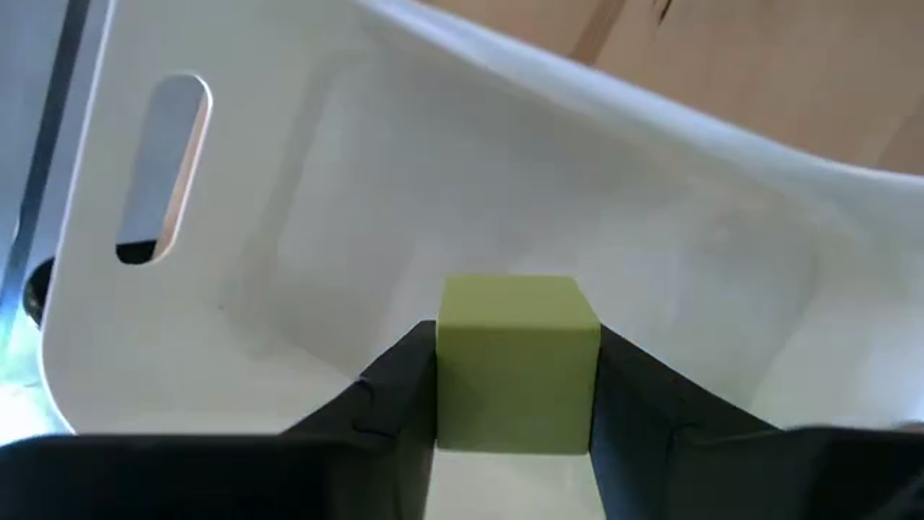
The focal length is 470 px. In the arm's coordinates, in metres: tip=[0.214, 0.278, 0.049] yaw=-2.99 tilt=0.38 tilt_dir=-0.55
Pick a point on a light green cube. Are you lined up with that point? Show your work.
Light green cube: pixel (516, 366)
Where the gripper would land: (508, 345)
Error right in the picture ≈ 0.007 m
Error up in the picture ≈ 0.003 m
Picture right, in the arm's axes = (cos(yaw), sin(yaw)) = (cos(-2.99), sin(-2.99)) = (-0.989, -0.151)
Picture up, in the arm's axes = (-sin(yaw), cos(yaw)) = (0.151, -0.989)
Move = error right × picture right + error up × picture up = 0.007 × (-0.989, -0.151) + 0.003 × (0.151, -0.989) = (-0.006, -0.004) m
Target = tip + move = (0.214, 0.278) + (-0.006, -0.004) = (0.208, 0.274) m
Length of the move = √((-0.006)² + (-0.004)²) = 0.007 m
Lined up (within 0.02 m)? 0.007 < 0.02, so yes
